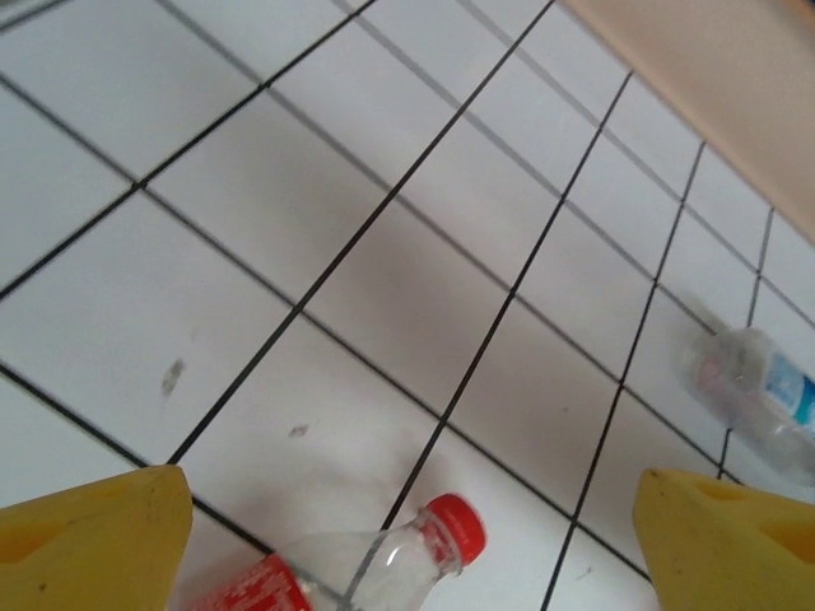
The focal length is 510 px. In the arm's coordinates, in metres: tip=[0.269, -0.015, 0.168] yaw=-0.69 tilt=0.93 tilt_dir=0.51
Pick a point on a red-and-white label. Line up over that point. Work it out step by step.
Red-and-white label: pixel (268, 586)
Going straight down, the gripper lands at: (256, 502)
Offset right in the image ~ -0.003 m
Offset up in the image ~ -0.028 m
Image right, in the arm's axes = (cos(yaw), sin(yaw)) = (cos(-0.69), sin(-0.69)) = (0.771, -0.637)
Image up, in the arm's axes = (-sin(yaw), cos(yaw)) = (0.637, 0.771)
Move = offset right * image right + offset up * image up = -0.003 * (0.771, -0.637) + (-0.028) * (0.637, 0.771) = (-0.020, -0.020) m
New position = tip + move = (0.269, -0.015) + (-0.020, -0.020) = (0.249, -0.035) m
Length of the move = sqrt((-0.020)**2 + (-0.020)**2) = 0.028 m
Lined up before moving (within 0.02 m)? 0.028 >= 0.02, so no
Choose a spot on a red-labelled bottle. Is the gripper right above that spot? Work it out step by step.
Red-labelled bottle: pixel (352, 572)
Going straight down, the gripper lands at: (256, 502)
Offset right in the image ~ 0.045 m
Offset up in the image ~ -0.030 m
Image right, in the arm's axes = (cos(yaw), sin(yaw)) = (cos(-0.69), sin(-0.69)) = (0.771, -0.637)
Image up, in the arm's axes = (-sin(yaw), cos(yaw)) = (0.637, 0.771)
Move = offset right * image right + offset up * image up = 0.045 * (0.771, -0.637) + (-0.030) * (0.637, 0.771) = (0.016, -0.052) m
New position = tip + move = (0.269, -0.015) + (0.016, -0.052) = (0.285, -0.067) m
Length of the move = sqrt(0.016**2 + (-0.052)**2) = 0.054 m
Lined up (within 0.02 m)? 0.054 >= 0.02, so no
